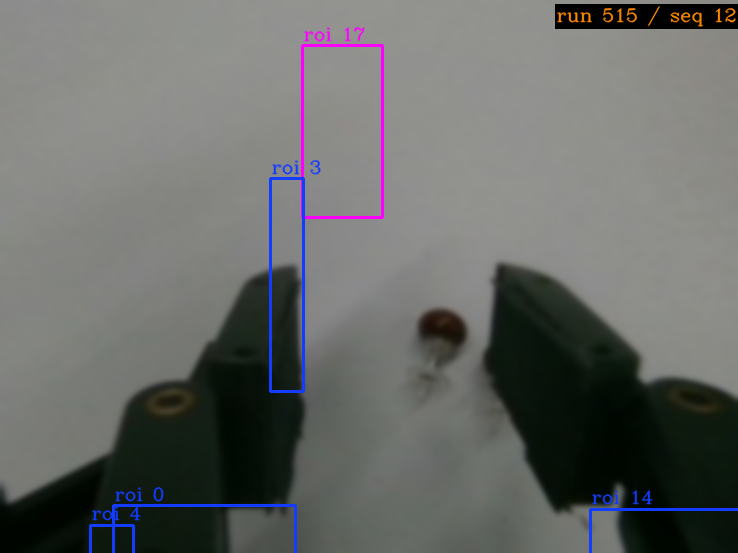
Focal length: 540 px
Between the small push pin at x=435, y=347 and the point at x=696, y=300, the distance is 71mm.
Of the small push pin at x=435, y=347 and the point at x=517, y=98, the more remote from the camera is the point at x=517, y=98.
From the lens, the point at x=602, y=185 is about 160mm away.
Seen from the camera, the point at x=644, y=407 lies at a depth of 70mm.
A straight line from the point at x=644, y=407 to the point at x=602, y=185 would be 105mm long.
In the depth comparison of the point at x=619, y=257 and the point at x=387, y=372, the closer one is the point at x=387, y=372.
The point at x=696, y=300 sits 144mm from the camera.
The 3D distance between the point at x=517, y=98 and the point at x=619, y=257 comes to 62mm.
